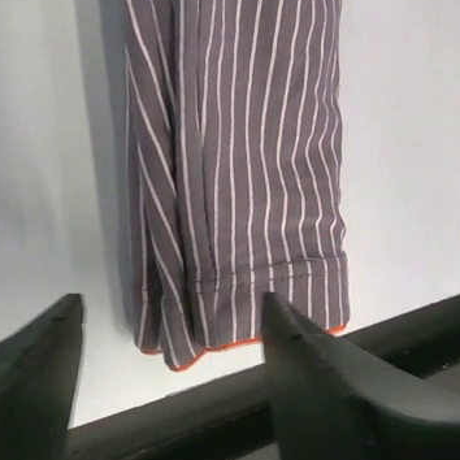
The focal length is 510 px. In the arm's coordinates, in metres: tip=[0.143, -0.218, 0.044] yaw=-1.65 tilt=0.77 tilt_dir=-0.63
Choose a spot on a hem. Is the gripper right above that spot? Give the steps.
Hem: at (238, 319)
Where the gripper would land: (141, 283)
Offset right in the picture ≈ 0.028 m
Offset up in the picture ≈ -0.012 m
Picture right, in the arm's axes = (cos(yaw), sin(yaw)) = (cos(-1.65), sin(-1.65)) = (-0.079, -0.997)
Picture up, in the arm's axes = (-sin(yaw), cos(yaw)) = (0.997, -0.079)
Move = offset right × picture right + offset up × picture up = 0.028 × (-0.079, -0.997) + (-0.012) × (0.997, -0.079) = (-0.014, -0.027) m
New position = tip + move = (0.143, -0.218) + (-0.014, -0.027) = (0.129, -0.245) m
Length of the move = √((-0.014)² + (-0.027)²) = 0.030 m
Lined up (within 0.02 m)? 0.030 ≥ 0.02, so no
